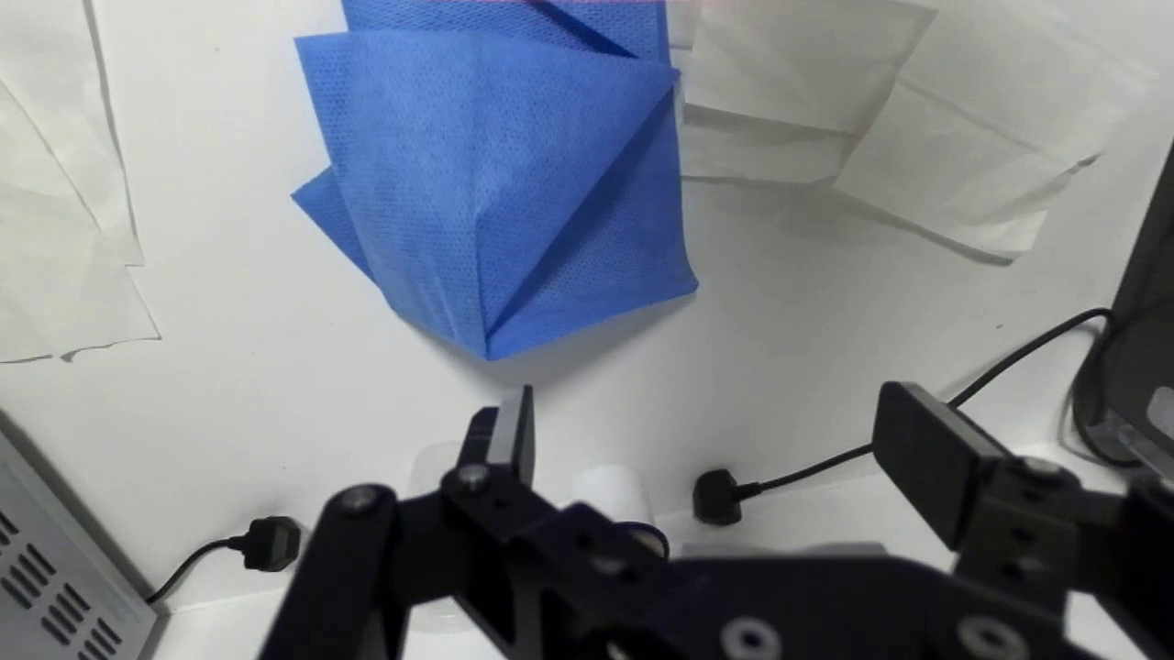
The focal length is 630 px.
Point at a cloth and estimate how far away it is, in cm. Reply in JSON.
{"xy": [519, 239], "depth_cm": 38.4}
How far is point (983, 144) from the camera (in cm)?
45.4
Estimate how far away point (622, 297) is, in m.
0.479
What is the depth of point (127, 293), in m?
0.449
